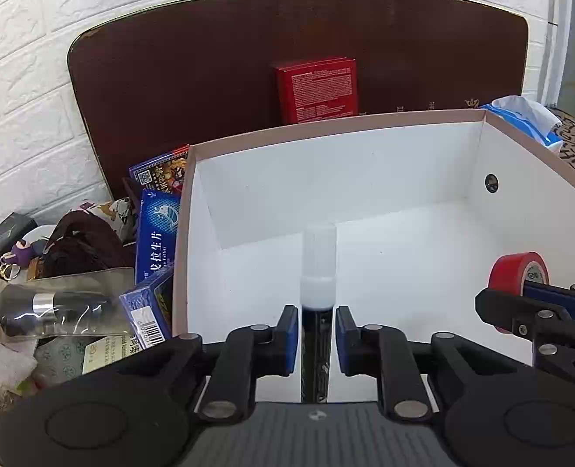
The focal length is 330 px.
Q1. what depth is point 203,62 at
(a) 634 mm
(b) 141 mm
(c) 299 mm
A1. (c) 299 mm

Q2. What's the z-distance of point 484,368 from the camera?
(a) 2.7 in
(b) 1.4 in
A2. (a) 2.7 in

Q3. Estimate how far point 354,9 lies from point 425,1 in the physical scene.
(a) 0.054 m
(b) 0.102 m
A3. (b) 0.102 m

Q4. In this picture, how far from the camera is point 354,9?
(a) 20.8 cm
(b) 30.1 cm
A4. (b) 30.1 cm

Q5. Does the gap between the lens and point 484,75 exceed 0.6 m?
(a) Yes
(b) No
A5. (b) No

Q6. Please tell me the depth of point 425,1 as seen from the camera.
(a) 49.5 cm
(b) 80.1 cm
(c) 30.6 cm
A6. (c) 30.6 cm

